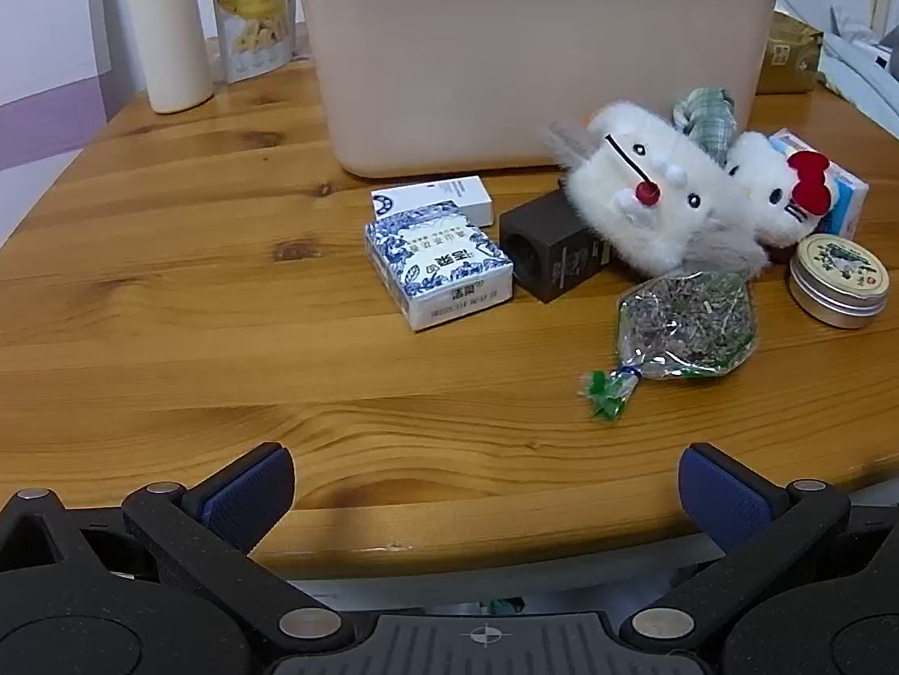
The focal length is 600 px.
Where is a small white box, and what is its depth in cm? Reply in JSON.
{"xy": [434, 197], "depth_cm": 31.2}
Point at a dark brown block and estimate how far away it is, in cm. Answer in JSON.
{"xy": [553, 249], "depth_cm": 25.1}
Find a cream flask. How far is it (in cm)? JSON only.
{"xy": [165, 18], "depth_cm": 42.2}
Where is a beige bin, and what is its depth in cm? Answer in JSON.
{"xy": [538, 52], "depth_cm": 29.8}
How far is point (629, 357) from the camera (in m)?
0.222
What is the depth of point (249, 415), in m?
0.219
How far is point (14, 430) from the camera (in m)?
0.205
